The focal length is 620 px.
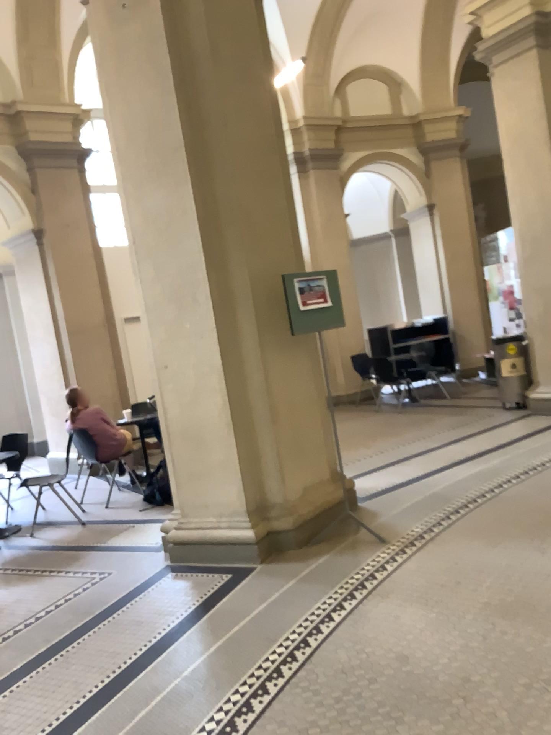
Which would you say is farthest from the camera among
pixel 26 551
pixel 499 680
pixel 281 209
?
pixel 26 551

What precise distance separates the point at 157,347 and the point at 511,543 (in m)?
2.55

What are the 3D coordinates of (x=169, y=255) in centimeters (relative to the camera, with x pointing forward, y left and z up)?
(407, 71, 72)

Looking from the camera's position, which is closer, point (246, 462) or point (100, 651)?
point (100, 651)

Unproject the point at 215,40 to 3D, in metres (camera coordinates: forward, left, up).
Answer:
(4.07, 0.40, 2.14)

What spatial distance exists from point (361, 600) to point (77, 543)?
8.74 ft

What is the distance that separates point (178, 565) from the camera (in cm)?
411

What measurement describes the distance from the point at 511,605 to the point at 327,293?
2212 mm

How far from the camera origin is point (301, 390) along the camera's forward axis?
439 centimetres

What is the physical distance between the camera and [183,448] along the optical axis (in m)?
4.19

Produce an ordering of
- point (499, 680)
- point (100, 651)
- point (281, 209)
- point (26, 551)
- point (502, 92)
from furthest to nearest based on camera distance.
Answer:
point (26, 551) > point (281, 209) > point (100, 651) > point (499, 680) > point (502, 92)

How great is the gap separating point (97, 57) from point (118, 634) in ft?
11.9

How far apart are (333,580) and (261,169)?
2743 millimetres

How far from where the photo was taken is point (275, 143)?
4453mm

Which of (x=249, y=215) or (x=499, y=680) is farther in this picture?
(x=249, y=215)

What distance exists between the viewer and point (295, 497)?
4.31 metres

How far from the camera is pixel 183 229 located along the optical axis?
13.2 feet

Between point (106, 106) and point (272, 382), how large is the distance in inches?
86.9

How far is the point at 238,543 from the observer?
405 centimetres

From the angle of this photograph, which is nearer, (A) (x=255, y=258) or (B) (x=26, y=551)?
(A) (x=255, y=258)

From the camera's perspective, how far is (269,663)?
2748mm

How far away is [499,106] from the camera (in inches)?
77.2

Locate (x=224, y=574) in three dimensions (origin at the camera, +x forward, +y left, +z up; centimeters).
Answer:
(389, 33, -132)
